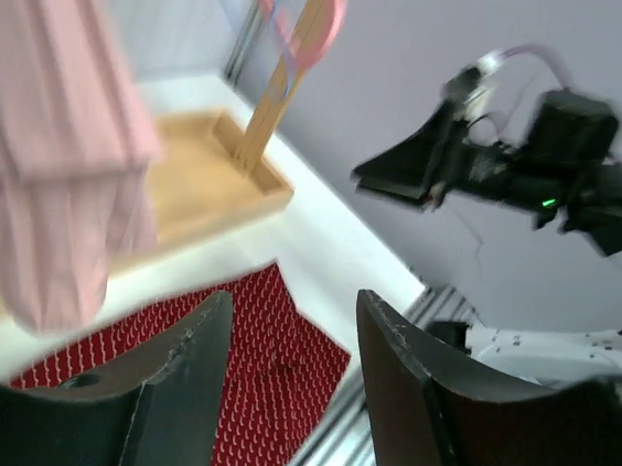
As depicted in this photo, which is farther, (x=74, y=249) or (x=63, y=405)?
(x=74, y=249)

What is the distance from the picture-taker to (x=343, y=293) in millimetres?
788

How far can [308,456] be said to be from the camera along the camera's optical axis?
56.5cm

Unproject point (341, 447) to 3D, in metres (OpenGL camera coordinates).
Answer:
(0.042, -0.302, -0.594)

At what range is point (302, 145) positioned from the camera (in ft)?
3.48

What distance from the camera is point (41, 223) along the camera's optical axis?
0.751 ft

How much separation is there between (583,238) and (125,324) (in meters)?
0.78

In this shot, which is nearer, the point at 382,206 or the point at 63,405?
the point at 63,405

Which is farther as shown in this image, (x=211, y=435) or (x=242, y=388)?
(x=242, y=388)

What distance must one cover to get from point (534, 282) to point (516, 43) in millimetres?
446

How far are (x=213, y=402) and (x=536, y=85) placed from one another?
0.81 meters

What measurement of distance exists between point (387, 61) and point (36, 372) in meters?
0.80

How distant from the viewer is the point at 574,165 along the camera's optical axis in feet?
1.31

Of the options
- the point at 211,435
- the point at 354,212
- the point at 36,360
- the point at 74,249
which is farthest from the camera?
the point at 354,212

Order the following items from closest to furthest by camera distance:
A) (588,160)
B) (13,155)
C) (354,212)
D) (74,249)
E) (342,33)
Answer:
(13,155) < (74,249) < (588,160) < (342,33) < (354,212)

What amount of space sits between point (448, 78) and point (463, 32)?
0.264ft

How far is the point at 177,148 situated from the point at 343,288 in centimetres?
40.7

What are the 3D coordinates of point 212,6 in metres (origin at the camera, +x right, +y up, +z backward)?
(-0.205, 0.471, -0.891)

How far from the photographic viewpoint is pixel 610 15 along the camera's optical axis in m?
0.66

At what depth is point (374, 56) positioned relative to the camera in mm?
887

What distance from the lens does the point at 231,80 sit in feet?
3.60

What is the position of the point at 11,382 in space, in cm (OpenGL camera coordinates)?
(-32.1, -16.1, -44.1)

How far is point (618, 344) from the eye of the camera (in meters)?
0.54
